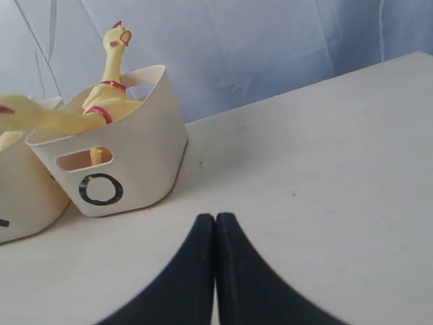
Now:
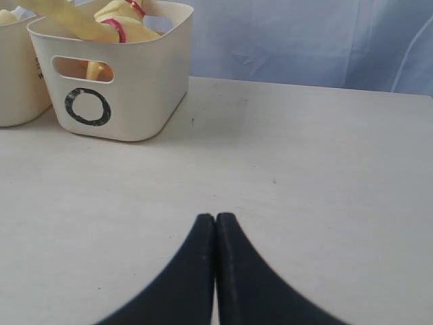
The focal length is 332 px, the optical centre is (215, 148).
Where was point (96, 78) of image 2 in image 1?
[100, 161]
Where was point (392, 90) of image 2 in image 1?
[382, 59]
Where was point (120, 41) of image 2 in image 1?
[107, 122]
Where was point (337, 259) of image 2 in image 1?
[379, 250]
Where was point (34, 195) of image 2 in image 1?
[78, 289]
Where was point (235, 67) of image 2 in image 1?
[227, 97]
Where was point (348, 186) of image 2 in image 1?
[366, 172]
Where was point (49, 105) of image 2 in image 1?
[69, 199]
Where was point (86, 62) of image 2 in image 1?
[88, 151]
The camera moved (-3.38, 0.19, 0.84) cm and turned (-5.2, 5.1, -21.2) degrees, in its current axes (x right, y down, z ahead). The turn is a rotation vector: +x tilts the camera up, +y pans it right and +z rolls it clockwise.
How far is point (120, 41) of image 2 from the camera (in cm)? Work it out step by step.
In image 1: (107, 122)
Lens distortion: small
With the camera's turn undone = (107, 122) rotated by (5.2, -5.1, 21.2) degrees = (95, 46)
Disparity in x = 95 - 120 = -25 px
Pixels from centre = 95 - 215 = -120 px
Depth = (focal length * move right - pixels from centre * move ahead) / disparity = (332 * (-3.38) - (-120) * 0.84) / (-25) = (-1122.16 - (-100.8)) / (-25) = -1021.36 / (-25) = 40.9 cm
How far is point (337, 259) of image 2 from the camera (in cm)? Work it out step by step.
In image 1: (379, 250)
Lens distortion: small
With the camera's turn undone = (379, 250) rotated by (5.2, -5.1, 21.2) degrees = (301, 259)
Disparity in x = 301 - 337 = -36 px
Pixels from centre = 301 - 215 = 86 px
Depth = (focal length * move right - pixels from centre * move ahead) / disparity = (332 * (-3.38) - 86 * 0.84) / (-36) = (-1122.16 - 72.24) / (-36) = -1194.4 / (-36) = 33.2 cm
